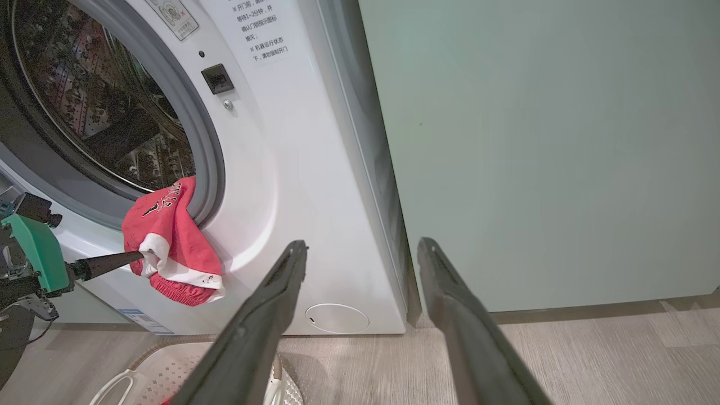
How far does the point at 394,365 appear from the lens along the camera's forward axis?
1.590 ft

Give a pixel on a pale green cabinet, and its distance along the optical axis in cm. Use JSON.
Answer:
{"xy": [534, 152], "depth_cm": 24.7}

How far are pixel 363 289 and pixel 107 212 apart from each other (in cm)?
40.0

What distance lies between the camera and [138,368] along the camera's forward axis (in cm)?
44.8

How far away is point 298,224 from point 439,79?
0.711ft

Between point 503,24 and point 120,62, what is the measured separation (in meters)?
0.709

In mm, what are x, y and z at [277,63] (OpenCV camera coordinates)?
(-64, -111, 214)

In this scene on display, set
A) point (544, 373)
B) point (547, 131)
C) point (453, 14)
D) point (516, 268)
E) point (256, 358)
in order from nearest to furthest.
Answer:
point (256, 358) < point (453, 14) < point (547, 131) < point (516, 268) < point (544, 373)

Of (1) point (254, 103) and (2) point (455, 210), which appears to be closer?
(1) point (254, 103)

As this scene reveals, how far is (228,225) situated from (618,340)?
63.5 cm

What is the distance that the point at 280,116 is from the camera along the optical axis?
0.242 meters

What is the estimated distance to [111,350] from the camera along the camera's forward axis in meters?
0.703

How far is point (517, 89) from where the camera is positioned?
0.214 meters

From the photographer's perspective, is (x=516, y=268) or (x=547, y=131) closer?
(x=547, y=131)

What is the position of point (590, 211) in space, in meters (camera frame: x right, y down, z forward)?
(0.248, 0.008, 0.286)

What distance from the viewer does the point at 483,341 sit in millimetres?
62

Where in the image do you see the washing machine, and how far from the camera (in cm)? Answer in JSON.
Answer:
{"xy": [292, 168], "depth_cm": 27.8}

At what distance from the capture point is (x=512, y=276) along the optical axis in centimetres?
36.7

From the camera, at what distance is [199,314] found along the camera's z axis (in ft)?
1.744
